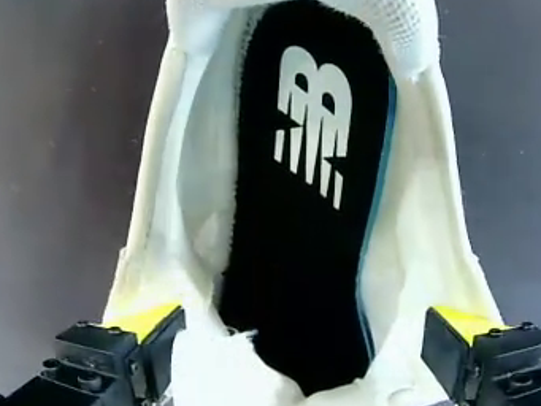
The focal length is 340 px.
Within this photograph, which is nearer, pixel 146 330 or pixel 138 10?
pixel 146 330

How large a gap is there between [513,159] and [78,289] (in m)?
0.296

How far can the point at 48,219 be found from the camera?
18.6cm

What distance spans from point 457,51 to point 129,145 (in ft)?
0.588

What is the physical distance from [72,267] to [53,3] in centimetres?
16.7

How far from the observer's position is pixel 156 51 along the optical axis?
14.8cm

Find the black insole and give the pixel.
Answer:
[308, 211]

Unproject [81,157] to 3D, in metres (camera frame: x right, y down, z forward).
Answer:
(-0.110, -0.025, 0.170)

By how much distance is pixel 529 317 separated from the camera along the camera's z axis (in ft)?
0.657

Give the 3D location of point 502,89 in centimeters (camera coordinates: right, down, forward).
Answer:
(12.6, -6.2, 14.3)

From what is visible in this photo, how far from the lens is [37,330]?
228 mm

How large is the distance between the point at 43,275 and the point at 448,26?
30.4 cm

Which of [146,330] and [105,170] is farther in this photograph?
[105,170]

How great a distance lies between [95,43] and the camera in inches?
5.78

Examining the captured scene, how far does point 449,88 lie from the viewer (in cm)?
14.6

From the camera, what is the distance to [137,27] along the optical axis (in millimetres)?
144

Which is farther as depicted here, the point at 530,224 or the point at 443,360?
the point at 530,224

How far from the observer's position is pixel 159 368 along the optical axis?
88mm
